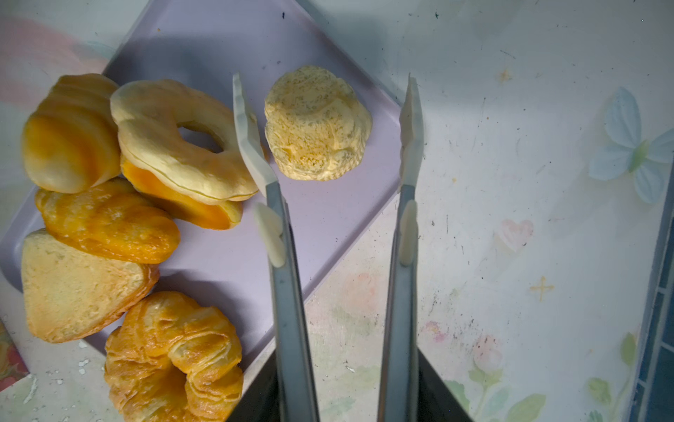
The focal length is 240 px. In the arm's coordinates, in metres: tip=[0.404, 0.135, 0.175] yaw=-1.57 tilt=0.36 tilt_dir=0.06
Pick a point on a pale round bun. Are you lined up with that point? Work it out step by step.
Pale round bun: at (315, 124)
Going straight down, the gripper lands at: (343, 257)
Error right in the image ≈ -0.020 m
Error up in the image ≈ 0.110 m
Image right, in the arm's axes = (cos(yaw), sin(yaw)) = (cos(-1.57), sin(-1.57)) = (0.001, -1.000)
Image up, in the arm's axes = (-sin(yaw), cos(yaw)) = (1.000, 0.001)
Move = error right × image right + error up × image up = -0.020 × (0.001, -1.000) + 0.110 × (1.000, 0.001) = (0.110, 0.020) m
Target = tip + move = (0.404, 0.135) + (0.110, 0.020) = (0.514, 0.155) m
Distance to move = √(0.110² + 0.020²) = 0.112 m
Lined up (within 0.02 m)? 0.112 ≥ 0.02, so no
